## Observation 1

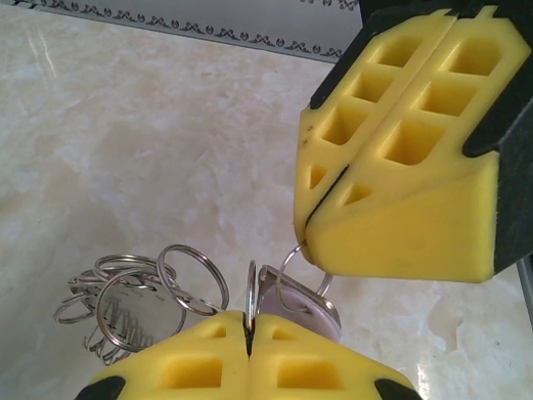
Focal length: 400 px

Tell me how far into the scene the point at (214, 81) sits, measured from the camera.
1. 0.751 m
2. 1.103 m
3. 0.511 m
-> 3
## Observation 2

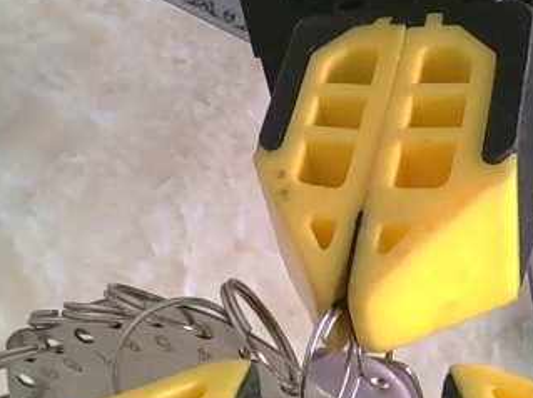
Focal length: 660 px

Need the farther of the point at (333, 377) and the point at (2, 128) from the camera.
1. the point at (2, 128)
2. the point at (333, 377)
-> 1
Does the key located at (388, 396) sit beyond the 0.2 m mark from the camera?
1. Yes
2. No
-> 2
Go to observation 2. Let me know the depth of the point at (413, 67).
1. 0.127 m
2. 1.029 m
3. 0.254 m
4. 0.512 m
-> 1
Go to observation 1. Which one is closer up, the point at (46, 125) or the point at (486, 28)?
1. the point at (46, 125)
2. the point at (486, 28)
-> 2
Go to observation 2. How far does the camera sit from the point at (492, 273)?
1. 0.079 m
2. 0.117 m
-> 2
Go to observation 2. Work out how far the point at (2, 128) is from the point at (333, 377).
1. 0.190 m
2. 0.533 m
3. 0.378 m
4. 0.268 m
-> 3
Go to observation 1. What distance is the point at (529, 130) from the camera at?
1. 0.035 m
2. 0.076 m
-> 2
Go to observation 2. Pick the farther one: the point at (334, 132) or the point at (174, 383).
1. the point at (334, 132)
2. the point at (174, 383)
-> 1
